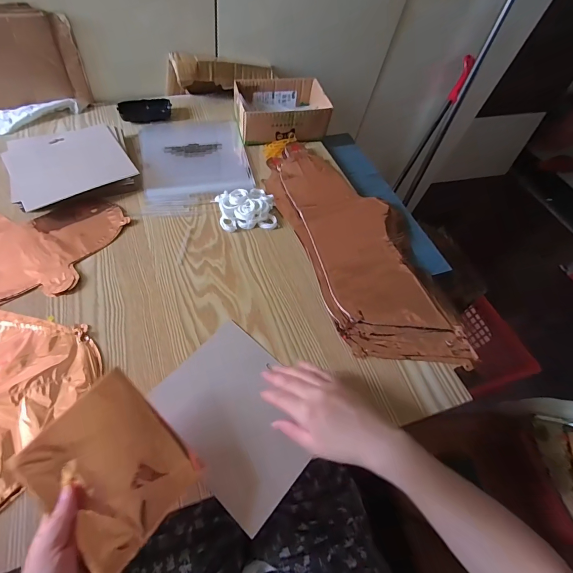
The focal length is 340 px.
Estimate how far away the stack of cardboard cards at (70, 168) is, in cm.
59.1
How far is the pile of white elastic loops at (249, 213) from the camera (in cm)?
58.1
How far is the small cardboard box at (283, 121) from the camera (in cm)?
70.7
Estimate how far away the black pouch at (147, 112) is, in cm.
72.4
